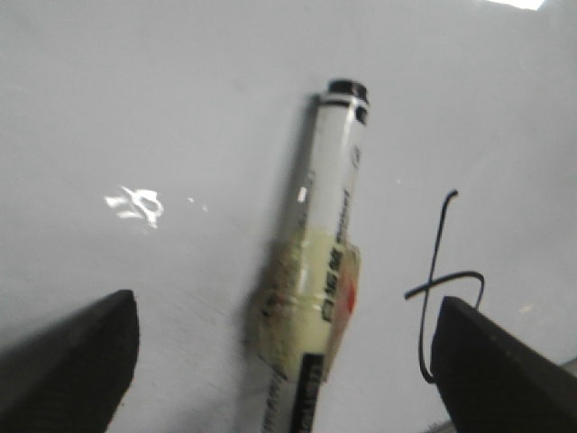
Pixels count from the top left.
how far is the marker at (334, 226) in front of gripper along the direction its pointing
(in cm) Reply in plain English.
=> Along the gripper's pointing direction, the marker lies ahead of the fingertips by 2.5 cm.
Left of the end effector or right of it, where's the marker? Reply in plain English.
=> In the photo, the marker is found to the right of the gripper.
